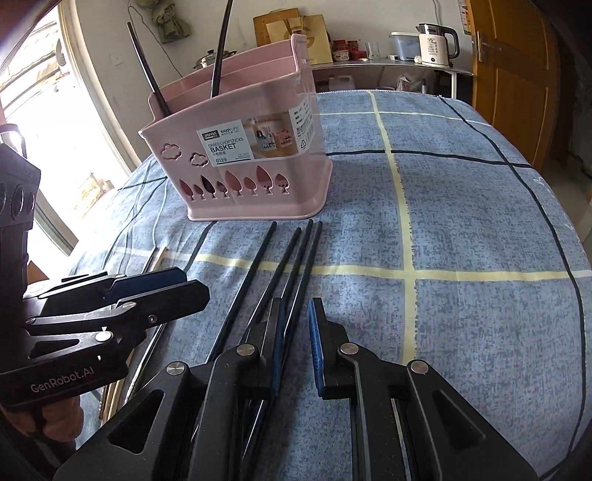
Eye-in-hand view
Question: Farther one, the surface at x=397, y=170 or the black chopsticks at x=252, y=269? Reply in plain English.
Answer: Measured from the camera, the farther of the surface at x=397, y=170 and the black chopsticks at x=252, y=269 is the surface at x=397, y=170.

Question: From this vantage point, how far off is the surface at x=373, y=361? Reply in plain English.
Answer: The range from the camera to the surface at x=373, y=361 is 6.9 cm.

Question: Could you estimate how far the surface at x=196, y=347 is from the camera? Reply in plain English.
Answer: The surface at x=196, y=347 is at a depth of 12.9 cm.

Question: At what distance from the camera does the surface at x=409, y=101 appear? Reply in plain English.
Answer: The surface at x=409, y=101 sits 32.6 cm from the camera.

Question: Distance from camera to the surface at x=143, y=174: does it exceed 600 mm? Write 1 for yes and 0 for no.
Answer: 0

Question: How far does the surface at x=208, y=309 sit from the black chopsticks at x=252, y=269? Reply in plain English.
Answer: Taking depth into account, the black chopsticks at x=252, y=269 and the surface at x=208, y=309 are 4.2 cm apart.

